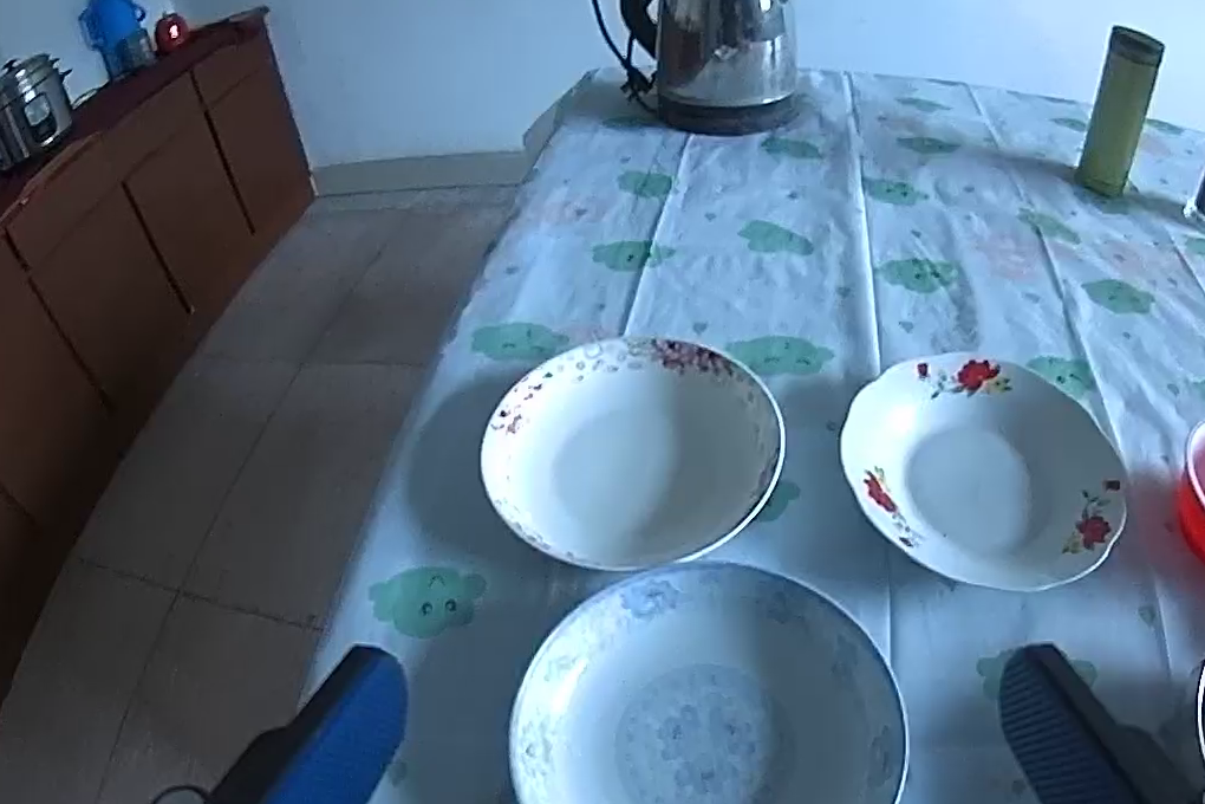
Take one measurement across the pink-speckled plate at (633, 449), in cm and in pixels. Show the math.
True size ≈ 17.6 cm
Edge pixels: (480, 470), (784, 439)
Apparent size = √((784 − 480)² + (470 − 439)²) = 306 px
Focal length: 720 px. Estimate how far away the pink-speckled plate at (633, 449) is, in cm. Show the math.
Depth = focal length × true size ÷ apparent size = 720 × 17.6 ÷ 306 = 41.4 cm
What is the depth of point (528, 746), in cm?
29.5
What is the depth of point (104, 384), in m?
1.411
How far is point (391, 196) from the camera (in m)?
2.254
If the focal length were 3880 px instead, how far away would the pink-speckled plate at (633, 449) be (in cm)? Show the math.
Depth = focal length × true size ÷ apparent size = 3880 × 17.6 ÷ 306 = 223.2 cm
